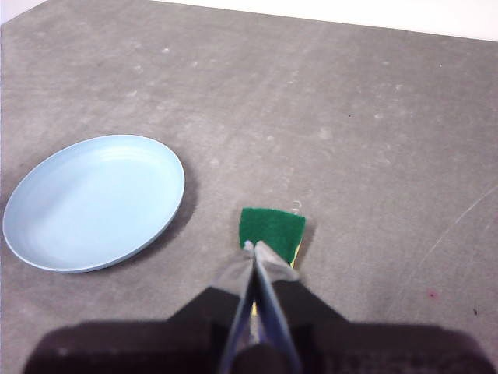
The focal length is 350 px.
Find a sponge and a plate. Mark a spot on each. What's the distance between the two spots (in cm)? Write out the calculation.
Sponge: at (271, 229), depth ≈ 34.3 cm
Plate: at (94, 201), depth ≈ 41.8 cm
Offset in the image plane ≈ 20.8 cm
Depth offset = 41.8 - 34.3 = 7.5 cm
Total distance = √(offset in the image plane² + depth offset²) = √(20.8² + 7.5²) = 22.1 cm
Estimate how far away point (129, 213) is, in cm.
40.4
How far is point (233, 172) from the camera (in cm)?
44.4
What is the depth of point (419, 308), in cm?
32.1
